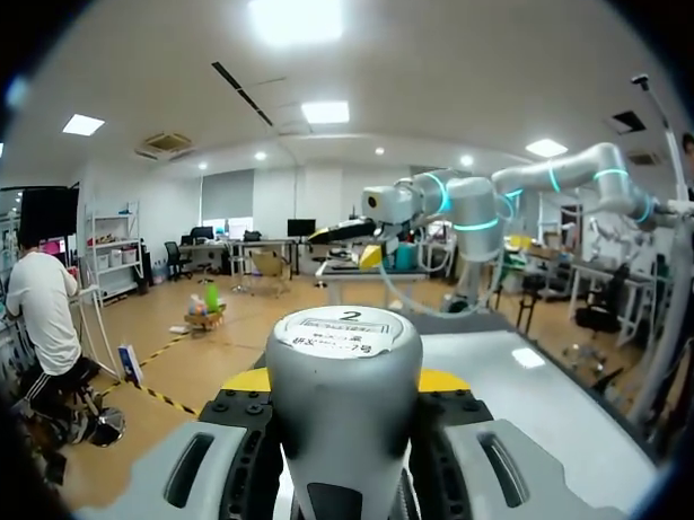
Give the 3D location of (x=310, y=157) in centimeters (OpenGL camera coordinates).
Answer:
(-75.0, 213.4, -460.5)

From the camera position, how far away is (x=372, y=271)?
151.0 cm

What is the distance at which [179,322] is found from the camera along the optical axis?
2.250 metres

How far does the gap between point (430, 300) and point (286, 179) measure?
380.0cm

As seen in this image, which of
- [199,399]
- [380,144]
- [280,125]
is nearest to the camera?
[199,399]

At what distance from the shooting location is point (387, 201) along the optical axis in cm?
41.8

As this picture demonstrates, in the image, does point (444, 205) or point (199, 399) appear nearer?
point (444, 205)

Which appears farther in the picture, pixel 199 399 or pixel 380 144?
pixel 380 144

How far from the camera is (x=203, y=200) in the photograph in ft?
15.790

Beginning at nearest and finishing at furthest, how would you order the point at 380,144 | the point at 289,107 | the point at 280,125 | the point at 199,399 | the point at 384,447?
1. the point at 384,447
2. the point at 199,399
3. the point at 289,107
4. the point at 280,125
5. the point at 380,144

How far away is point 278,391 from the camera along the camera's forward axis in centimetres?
6.4

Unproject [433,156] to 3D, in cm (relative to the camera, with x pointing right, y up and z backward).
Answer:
(172.6, 209.0, -424.5)

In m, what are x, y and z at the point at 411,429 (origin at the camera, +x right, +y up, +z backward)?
(0.023, -0.060, -0.067)

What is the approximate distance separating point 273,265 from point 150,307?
80.98 inches

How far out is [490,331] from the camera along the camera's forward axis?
0.552 meters

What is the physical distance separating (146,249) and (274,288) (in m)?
2.910

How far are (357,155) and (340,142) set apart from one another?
0.719 metres

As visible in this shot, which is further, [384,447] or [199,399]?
[199,399]

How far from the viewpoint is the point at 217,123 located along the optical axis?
2687 millimetres

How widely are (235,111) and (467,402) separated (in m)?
3.480

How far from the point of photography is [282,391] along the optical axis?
0.062 metres

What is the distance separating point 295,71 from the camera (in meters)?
1.825

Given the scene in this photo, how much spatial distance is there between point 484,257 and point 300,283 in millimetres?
4099
